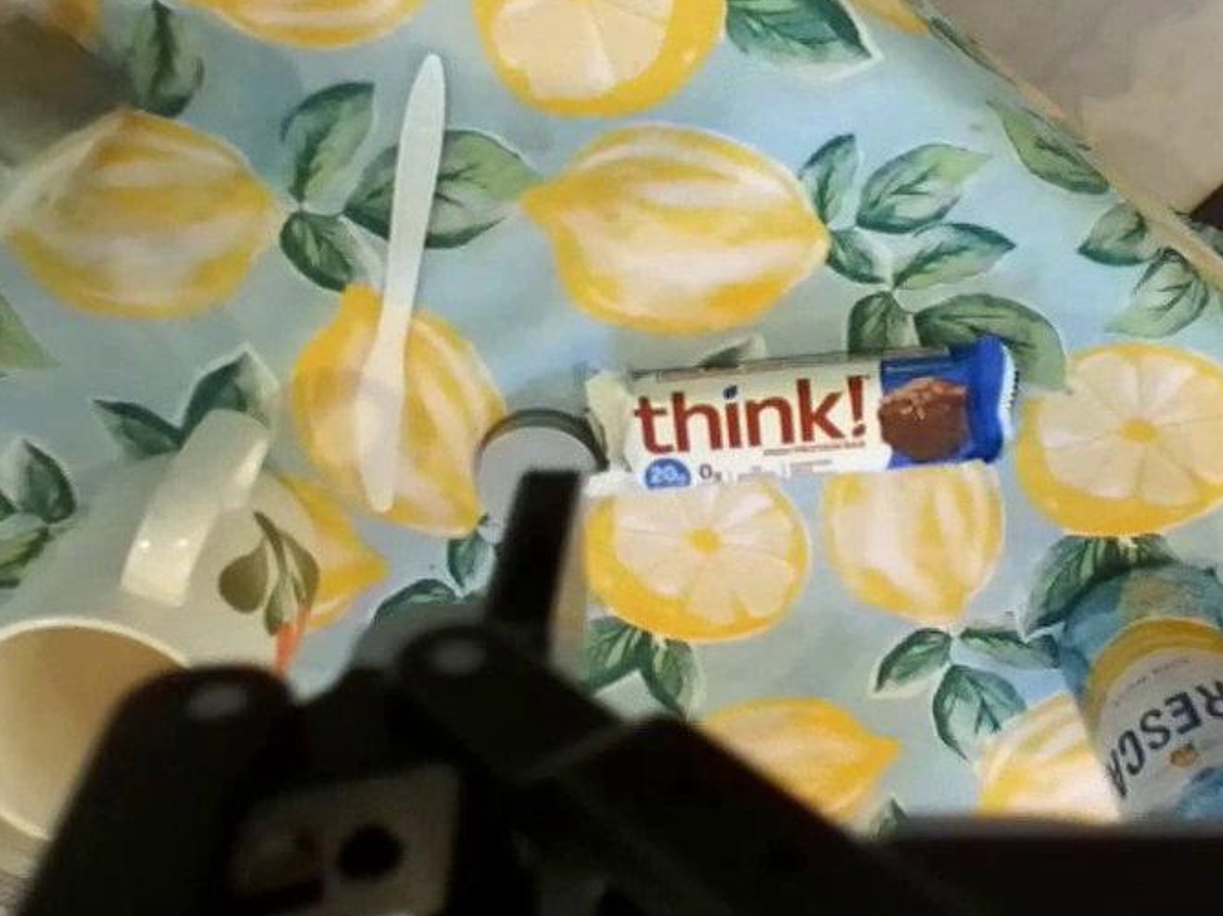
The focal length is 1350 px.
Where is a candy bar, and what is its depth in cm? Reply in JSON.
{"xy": [860, 412], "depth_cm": 42.1}
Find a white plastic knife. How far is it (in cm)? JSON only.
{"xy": [426, 100], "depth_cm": 40.1}
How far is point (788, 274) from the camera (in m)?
0.424
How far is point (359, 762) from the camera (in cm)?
11.1
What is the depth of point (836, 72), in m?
0.393
